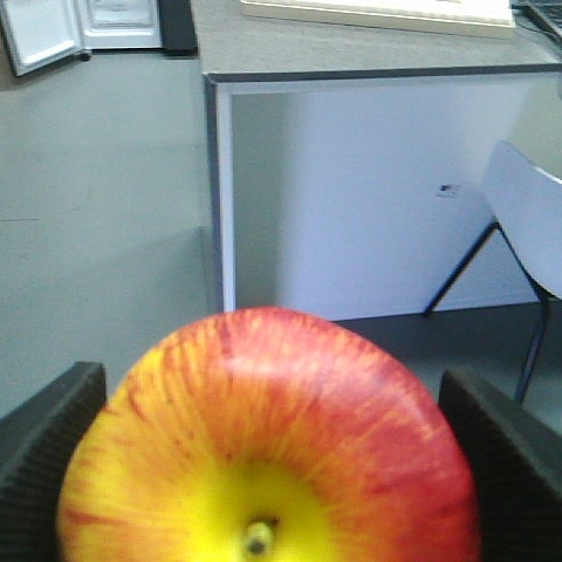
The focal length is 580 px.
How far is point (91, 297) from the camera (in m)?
1.715
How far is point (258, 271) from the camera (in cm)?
149.3
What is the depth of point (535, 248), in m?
1.130
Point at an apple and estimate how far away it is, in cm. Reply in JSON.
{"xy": [266, 436], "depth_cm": 9.0}
